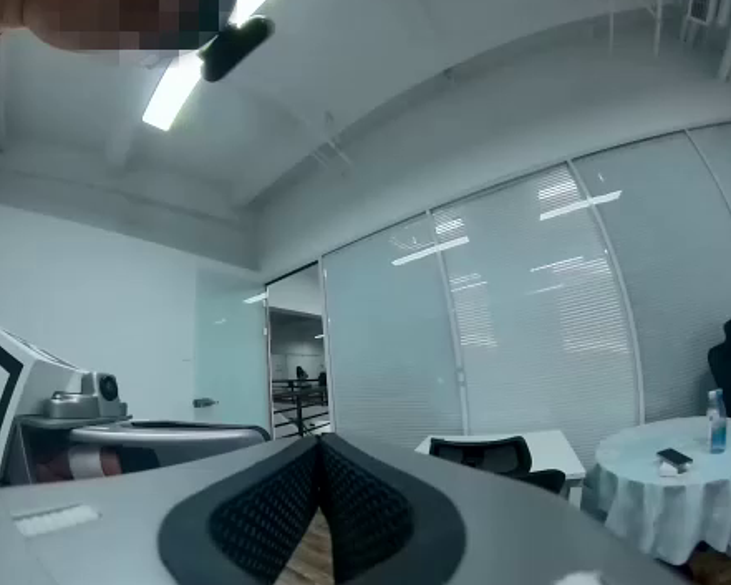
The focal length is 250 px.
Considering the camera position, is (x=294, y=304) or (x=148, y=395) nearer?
(x=148, y=395)

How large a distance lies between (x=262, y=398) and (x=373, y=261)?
6.924 feet

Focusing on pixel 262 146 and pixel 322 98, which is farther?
pixel 262 146

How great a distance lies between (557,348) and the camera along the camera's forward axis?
1475 millimetres

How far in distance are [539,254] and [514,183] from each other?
616mm

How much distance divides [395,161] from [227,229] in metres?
2.152

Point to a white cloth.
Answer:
[677, 483]

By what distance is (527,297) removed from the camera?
1.651m

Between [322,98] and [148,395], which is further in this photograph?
[322,98]

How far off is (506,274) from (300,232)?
2.206 metres

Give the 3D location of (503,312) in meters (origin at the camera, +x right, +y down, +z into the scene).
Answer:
(0.985, 0.127, 1.716)

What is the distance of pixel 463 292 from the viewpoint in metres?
1.893

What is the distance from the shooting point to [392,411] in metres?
1.971

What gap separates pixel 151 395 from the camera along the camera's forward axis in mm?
1698

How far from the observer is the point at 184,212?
2.419 meters

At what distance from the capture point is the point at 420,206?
2.224 meters

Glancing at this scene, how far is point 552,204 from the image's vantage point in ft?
5.448

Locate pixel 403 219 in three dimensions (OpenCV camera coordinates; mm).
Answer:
(350, -661, 2270)
